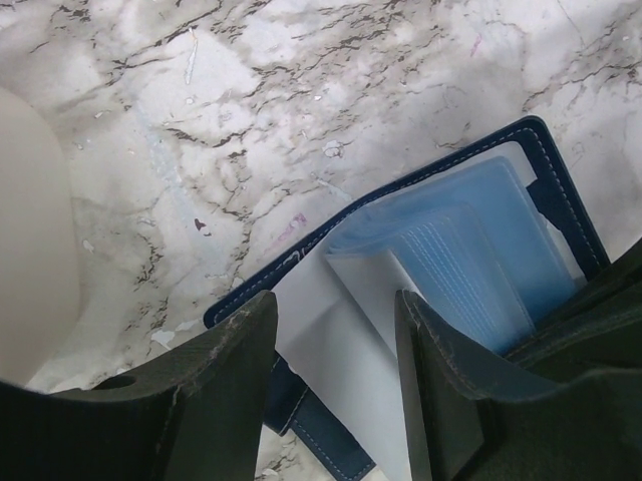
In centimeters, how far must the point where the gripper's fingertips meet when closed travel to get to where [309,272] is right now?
1.5

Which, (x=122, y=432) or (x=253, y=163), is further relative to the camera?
(x=253, y=163)

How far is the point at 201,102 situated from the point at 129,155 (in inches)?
1.28

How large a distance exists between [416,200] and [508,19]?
111 mm

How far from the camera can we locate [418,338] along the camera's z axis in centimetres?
10.4

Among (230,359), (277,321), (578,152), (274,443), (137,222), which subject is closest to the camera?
(230,359)

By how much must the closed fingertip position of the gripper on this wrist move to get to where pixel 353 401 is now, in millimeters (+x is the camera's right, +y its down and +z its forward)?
(7, 42, 18)

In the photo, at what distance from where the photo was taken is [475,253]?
0.146 m

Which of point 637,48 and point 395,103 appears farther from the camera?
point 637,48

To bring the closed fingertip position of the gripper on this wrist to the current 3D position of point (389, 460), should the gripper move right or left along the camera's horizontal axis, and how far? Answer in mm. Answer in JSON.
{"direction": "right", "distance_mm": 21}

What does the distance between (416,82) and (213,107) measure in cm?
8.6

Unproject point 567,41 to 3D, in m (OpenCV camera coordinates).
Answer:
(0.120, -0.098, 0.202)

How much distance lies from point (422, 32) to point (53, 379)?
201mm

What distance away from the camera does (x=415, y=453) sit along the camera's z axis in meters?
0.108

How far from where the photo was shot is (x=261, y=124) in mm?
174

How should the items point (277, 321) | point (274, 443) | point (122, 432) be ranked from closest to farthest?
point (122, 432)
point (277, 321)
point (274, 443)

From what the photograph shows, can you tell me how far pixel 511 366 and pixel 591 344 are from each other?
6.6 cm

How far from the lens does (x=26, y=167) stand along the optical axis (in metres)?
0.114

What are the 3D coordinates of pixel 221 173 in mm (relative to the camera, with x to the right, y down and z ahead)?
(-38, -26, 172)

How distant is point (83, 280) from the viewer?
0.544 feet

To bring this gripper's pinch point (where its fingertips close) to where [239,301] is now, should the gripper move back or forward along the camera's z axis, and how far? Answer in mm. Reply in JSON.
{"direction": "forward", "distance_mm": 29}

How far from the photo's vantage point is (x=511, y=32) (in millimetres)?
195

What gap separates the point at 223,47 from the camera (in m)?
0.167

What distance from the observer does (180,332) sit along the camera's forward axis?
0.176 m

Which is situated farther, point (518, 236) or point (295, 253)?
point (295, 253)

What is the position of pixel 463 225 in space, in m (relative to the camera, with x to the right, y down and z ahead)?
(0.049, -0.005, 0.145)

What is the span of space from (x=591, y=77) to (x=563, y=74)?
0.018 m
